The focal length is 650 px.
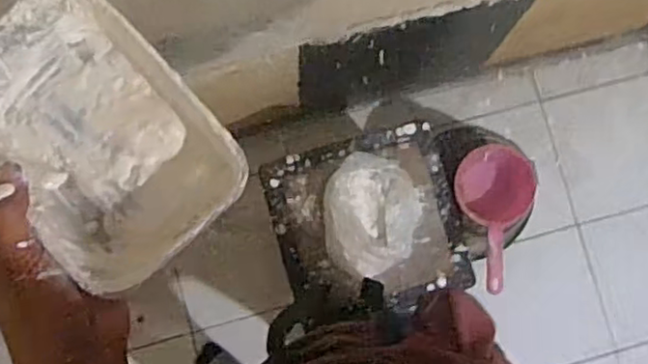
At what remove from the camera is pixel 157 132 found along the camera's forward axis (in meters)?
0.423

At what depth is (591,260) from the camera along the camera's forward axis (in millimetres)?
1397

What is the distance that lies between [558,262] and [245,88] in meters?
0.825

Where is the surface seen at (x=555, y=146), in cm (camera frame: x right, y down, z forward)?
(53.6, -8.0, 147.1)

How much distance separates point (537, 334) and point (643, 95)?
612mm

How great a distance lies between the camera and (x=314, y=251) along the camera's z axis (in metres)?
1.028

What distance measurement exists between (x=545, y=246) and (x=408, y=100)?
45.3 centimetres

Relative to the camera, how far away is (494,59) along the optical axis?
1454mm

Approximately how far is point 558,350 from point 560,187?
1.209ft

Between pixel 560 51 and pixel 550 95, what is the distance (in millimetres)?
98

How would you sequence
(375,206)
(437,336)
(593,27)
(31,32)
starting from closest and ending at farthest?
(31,32), (437,336), (375,206), (593,27)

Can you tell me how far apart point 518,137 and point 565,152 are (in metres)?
0.114

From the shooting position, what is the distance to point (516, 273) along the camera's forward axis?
1467mm

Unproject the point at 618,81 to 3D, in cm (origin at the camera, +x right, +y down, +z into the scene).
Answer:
(68.5, -23.0, 148.0)

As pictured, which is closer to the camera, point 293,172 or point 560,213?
point 293,172

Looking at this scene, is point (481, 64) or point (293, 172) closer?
point (293, 172)

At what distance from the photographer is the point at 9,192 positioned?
0.368 m

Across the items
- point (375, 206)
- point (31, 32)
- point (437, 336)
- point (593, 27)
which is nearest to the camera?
point (31, 32)

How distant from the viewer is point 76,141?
0.430 meters

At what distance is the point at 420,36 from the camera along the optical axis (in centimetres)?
143.5

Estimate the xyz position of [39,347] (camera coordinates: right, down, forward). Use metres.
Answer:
(-0.159, 0.094, 0.377)

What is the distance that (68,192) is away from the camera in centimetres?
42.8

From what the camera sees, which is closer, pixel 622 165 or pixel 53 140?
pixel 53 140
